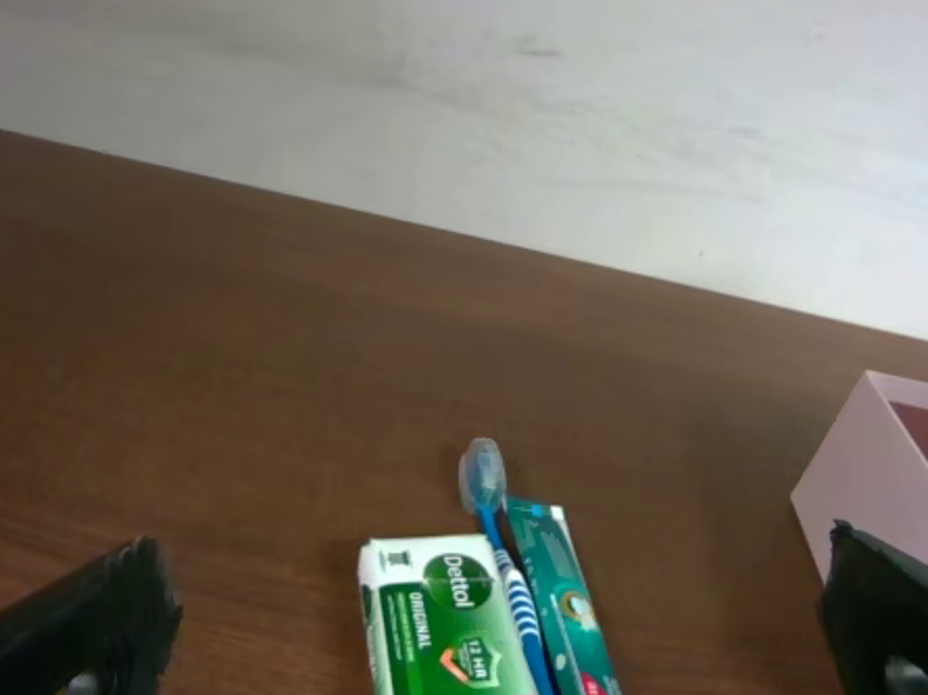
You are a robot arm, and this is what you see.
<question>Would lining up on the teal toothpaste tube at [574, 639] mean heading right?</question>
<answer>yes</answer>
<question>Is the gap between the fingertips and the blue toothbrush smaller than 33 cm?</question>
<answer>yes</answer>
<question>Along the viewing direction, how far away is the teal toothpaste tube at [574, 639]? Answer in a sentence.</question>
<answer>In this image, the depth of the teal toothpaste tube at [574, 639] is roughly 26.4 cm.</answer>
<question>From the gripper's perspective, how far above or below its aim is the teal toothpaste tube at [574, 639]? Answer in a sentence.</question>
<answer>The up/down offset of the teal toothpaste tube at [574, 639] from the tool axis, in the end effector's frame, is 15.3 cm down.</answer>
